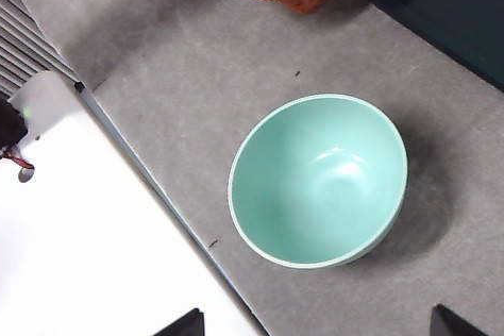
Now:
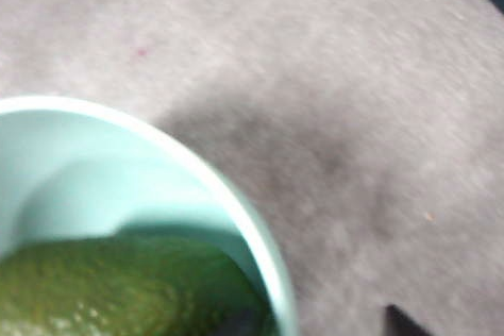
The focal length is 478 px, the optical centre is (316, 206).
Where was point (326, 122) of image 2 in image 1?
[406, 121]
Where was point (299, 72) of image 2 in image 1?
[393, 104]
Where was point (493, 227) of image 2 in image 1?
[482, 151]
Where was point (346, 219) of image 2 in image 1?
[417, 158]
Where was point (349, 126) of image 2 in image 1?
[416, 121]
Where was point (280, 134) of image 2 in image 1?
hidden
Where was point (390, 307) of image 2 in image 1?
on the gripper
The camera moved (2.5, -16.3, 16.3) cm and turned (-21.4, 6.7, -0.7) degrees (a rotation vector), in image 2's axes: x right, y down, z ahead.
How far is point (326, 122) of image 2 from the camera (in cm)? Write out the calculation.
Same point in image 1: (406, 121)
Lens distortion: small
With the camera's turn undone = (406, 121) rotated by (21.4, -6.7, 0.7) degrees = (360, -82)
Disparity in y = -82 − 122 = -204 px
Pixels from centre = -82 − 206 = -288 px
Depth = (focal length × move down − pixels from centre × move ahead) ÷ disparity = (478 × (-16.3) − (-288) × 16.3) ÷ (-204) = (-7791.4 − (-4694.4)) ÷ (-204) = -3097 ÷ (-204) = 15.2 cm
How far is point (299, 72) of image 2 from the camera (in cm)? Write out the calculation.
Same point in image 1: (393, 104)
Lens distortion: small
With the camera's turn undone = (393, 104) rotated by (21.4, -6.7, 0.7) degrees = (347, -106)
Disparity in y = -106 − 72 = -178 px
Pixels from centre = -106 − 206 = -312 px
Depth = (focal length × move down − pixels from centre × move ahead) ÷ disparity = (478 × (-16.3) − (-312) × 16.3) ÷ (-178) = (-7791.4 − (-5085.6)) ÷ (-178) = -2705.8 ÷ (-178) = 15.2 cm
